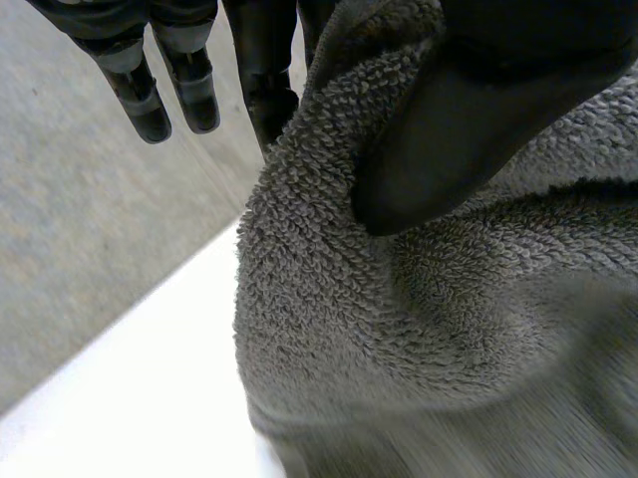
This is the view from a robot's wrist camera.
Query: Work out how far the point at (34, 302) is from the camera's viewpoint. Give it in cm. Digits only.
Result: 55
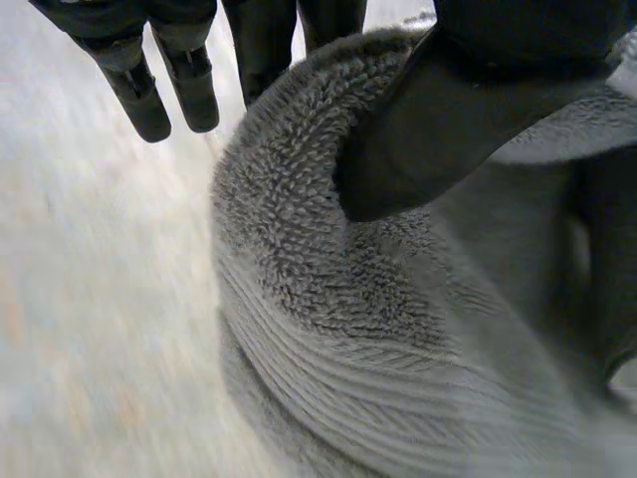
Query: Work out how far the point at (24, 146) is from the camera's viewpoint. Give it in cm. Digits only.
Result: 59
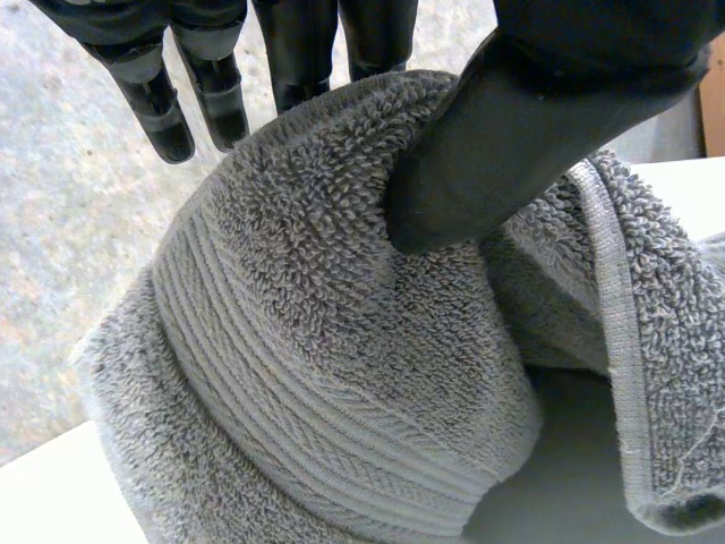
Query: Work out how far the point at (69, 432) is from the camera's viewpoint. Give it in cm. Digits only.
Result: 58
